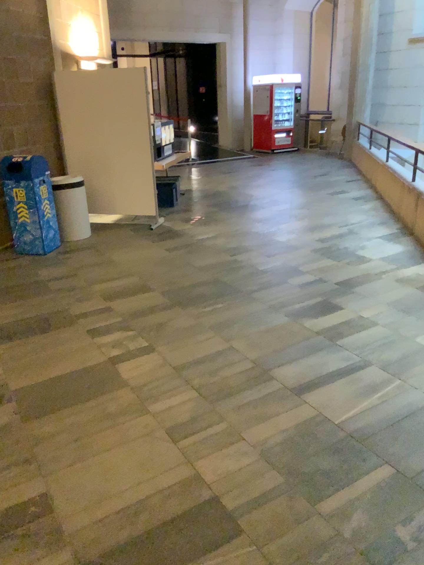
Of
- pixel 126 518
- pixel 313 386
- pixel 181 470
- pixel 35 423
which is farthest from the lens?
pixel 313 386

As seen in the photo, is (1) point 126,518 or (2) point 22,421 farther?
(2) point 22,421

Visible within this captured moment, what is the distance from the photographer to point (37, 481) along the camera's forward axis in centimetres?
210

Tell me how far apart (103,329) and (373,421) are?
1.99 meters

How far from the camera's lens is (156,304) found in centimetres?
386

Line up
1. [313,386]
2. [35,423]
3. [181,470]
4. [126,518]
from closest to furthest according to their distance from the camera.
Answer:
1. [126,518]
2. [181,470]
3. [35,423]
4. [313,386]

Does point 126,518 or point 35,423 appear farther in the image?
point 35,423

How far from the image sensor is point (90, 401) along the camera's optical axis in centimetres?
264

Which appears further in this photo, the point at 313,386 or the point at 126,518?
the point at 313,386

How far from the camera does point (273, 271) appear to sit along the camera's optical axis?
444 cm

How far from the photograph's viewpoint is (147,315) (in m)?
3.67

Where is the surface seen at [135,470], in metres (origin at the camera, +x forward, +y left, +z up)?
(2.14, 0.35, -0.89)

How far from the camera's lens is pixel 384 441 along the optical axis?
2.26 meters

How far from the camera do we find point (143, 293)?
408 centimetres

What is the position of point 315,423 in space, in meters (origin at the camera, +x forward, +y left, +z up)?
(2.40, -0.54, -0.76)

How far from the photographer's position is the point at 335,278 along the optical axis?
422 centimetres

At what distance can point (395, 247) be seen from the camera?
4.93m

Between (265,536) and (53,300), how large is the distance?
2.81 metres

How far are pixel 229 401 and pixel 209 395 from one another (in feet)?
0.43

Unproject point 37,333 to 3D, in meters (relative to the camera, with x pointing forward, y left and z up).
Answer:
(3.45, 1.28, -0.42)

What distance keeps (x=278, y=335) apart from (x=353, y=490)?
1.40 meters

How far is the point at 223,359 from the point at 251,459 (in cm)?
90

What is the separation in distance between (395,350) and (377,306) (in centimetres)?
66
